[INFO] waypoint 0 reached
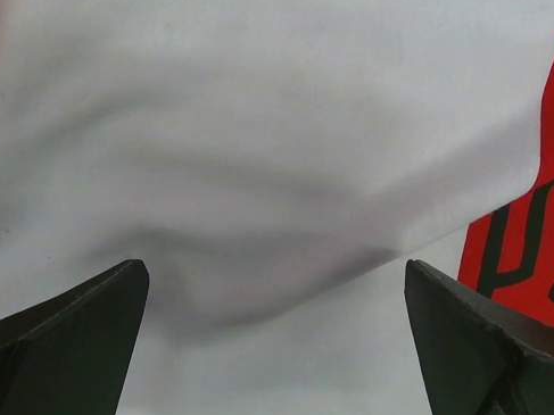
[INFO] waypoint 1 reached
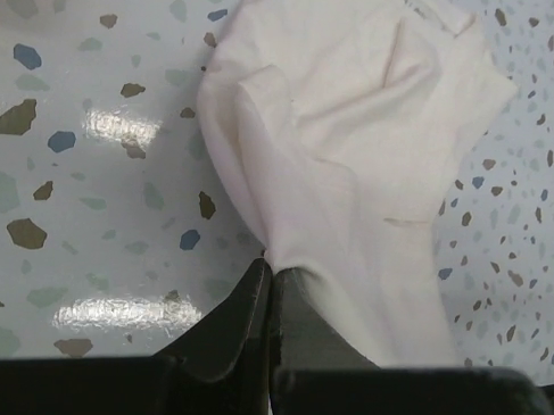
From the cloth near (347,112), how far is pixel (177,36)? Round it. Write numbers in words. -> Thirteen centimetres
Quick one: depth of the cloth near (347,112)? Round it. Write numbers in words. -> Thirty-three centimetres
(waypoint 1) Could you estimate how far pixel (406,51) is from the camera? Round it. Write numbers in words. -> Thirty-seven centimetres
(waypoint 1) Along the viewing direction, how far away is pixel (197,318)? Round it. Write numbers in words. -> Thirty-one centimetres
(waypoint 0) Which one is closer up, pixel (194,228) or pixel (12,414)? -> Pixel (12,414)
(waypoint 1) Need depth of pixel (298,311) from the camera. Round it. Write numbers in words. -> Ten centimetres
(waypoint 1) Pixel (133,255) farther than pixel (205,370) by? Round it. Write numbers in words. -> Twenty-two centimetres
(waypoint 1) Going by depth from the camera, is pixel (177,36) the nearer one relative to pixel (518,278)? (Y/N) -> Y
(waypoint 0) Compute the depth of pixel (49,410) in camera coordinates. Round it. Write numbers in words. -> Nine centimetres
